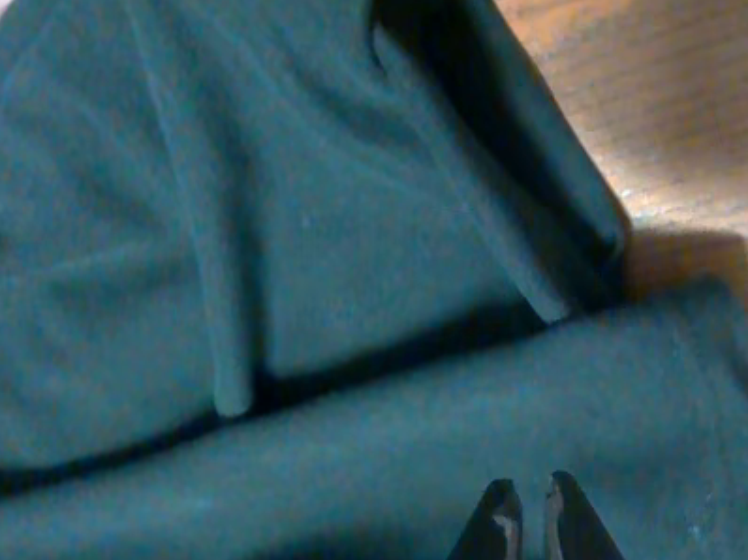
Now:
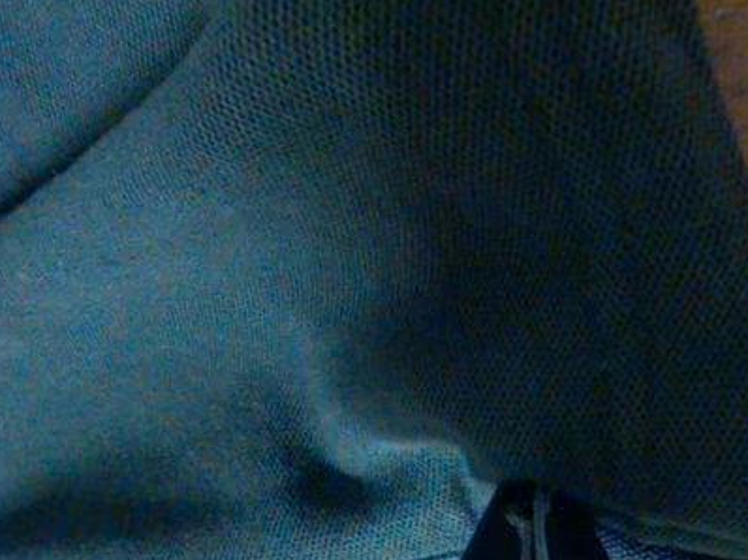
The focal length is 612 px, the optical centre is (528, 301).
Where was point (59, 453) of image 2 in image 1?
[318, 515]
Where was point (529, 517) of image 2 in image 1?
on the gripper
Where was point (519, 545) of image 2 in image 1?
on the gripper
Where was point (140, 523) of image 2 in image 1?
out of view
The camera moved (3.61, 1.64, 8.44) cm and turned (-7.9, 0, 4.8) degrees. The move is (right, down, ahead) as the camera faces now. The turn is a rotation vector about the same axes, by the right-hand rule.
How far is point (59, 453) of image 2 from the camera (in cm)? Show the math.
Match in image 1: (318, 515)
Lens distortion: small
With the camera's turn undone = (318, 515) rotated by (7.9, 0, -4.8) degrees = (341, 440)
Parallax in x = 341 - 59 = 282 px
Pixels from centre = 341 - 528 = -187 px
Depth = (focal length * move right - pixels from centre * move ahead) / parallax = (612 * 3.61 - (-187) * 8.44) / 282 = (2209.32 - (-1578.28)) / 282 = 3787.6 / 282 = 13.4 cm
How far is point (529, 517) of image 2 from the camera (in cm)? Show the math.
Match in image 1: it moves with the camera, so can't triangulate
Depth by eye ≈ 8.1 cm
